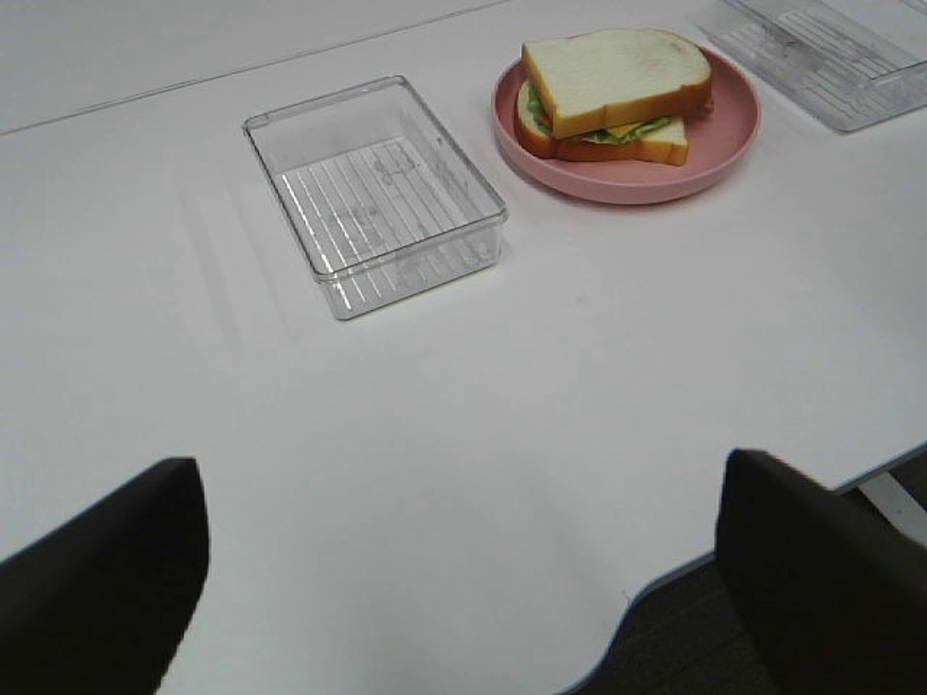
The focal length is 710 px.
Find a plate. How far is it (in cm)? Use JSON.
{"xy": [722, 136], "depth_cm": 57.1}
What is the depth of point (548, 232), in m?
0.520
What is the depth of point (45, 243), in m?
0.534
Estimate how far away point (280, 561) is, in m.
0.368
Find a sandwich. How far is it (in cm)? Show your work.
Location: (606, 94)
Edge pixels: (520, 90), (709, 98)
Size in pixels = √((709 - 520)² + (98 - 90)²) = 189 px
Real size ≈ 14.9 cm
Depth = focal length · real size / size in pixels = 710 · 14.9 / 189 = 56.0 cm
